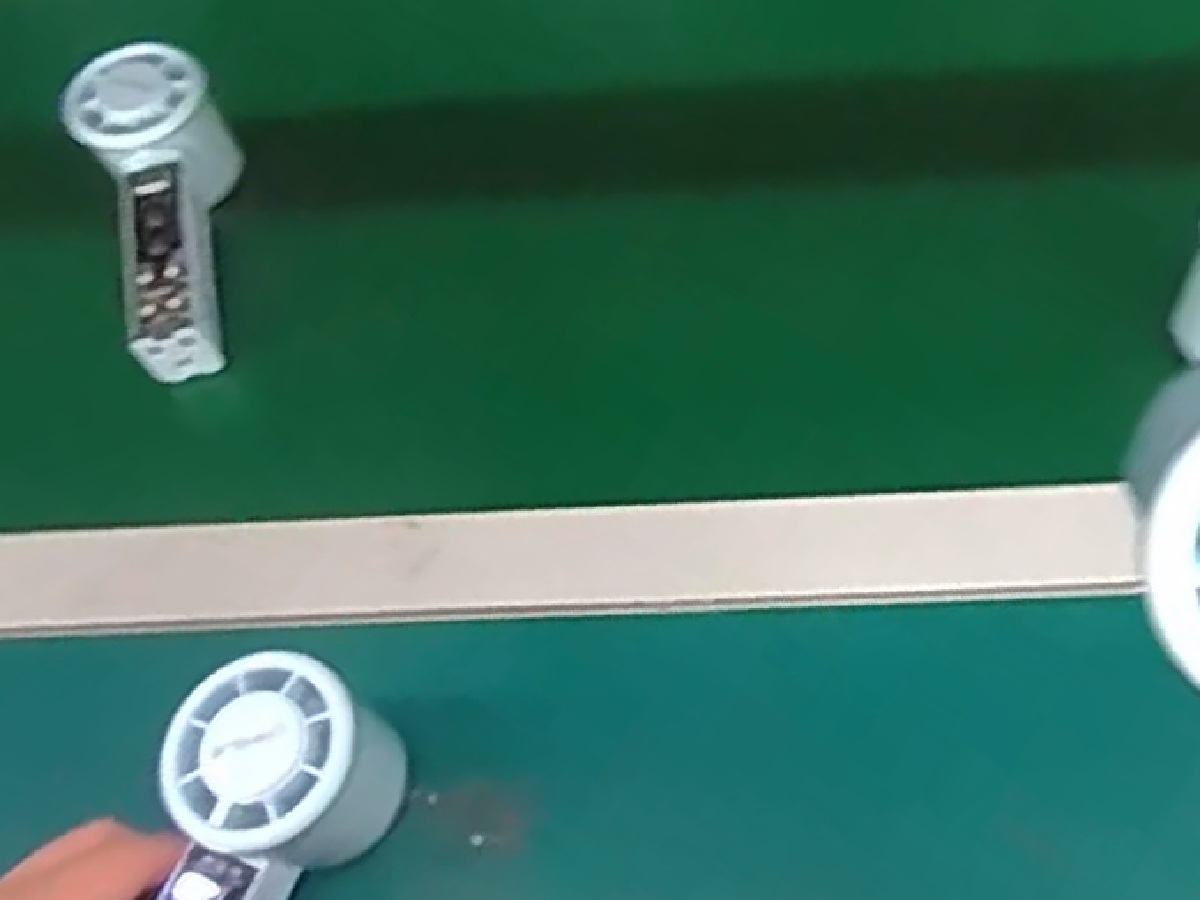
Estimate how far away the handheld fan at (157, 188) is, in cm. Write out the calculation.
Opposite edges: (126, 44), (220, 373)
Physical size ≈ 15.0 cm
Size in the image = sqrt((220 - 126)^2 + (373 - 44)^2) = 342 px
Focal length ≈ 1260 px
Distance = focal length * physical size / size in the image = 1260 * 15.0 / 342 = 55.3 cm
